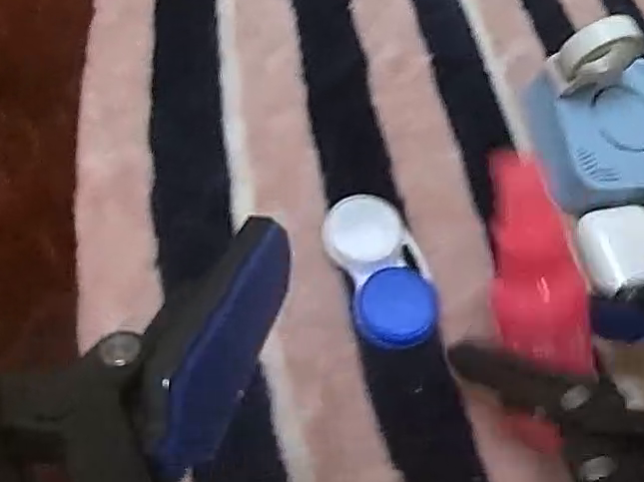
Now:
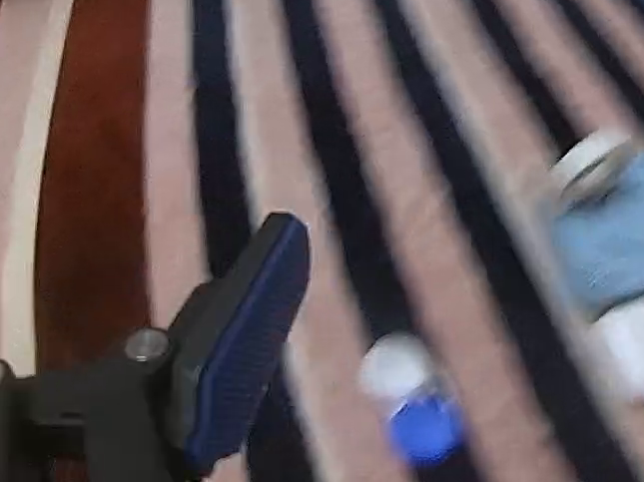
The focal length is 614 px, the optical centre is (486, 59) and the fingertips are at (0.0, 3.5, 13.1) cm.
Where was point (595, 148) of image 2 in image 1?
[606, 31]
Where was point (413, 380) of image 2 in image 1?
[381, 248]
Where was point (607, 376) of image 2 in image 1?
[589, 275]
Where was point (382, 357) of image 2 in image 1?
[349, 215]
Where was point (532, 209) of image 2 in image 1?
[516, 94]
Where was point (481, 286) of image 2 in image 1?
[460, 161]
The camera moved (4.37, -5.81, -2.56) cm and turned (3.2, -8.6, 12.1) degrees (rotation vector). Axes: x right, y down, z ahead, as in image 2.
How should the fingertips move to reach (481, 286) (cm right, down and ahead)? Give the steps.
Same point in image 1: (460, 161)
Lens distortion: small
Corrected for the turn = (460, 161) rotated by (-3.2, 8.6, -12.1) degrees = (578, 191)
Disparity in x = 578 - 481 = 97 px
Pixels from centre = 578 - 486 = 92 px
Depth = (focal length * move right - pixels from centre * move ahead) / disparity = (614 * 4.37 - 92 * (-2.56)) / 97 = (2683.18 - (-235.52)) / 97 = 2918.7 / 97 = 30.1 cm
Right of the camera ≈ -0.2 cm
Down from the camera ≈ 11.7 cm
Offset = (right, down, depth) - fingertips = (-0.2, 11.7, 30.1) - (0.0, 3.5, 13.1) = (-0.2, 8.2, 17.0) cm
Between the fingers? no
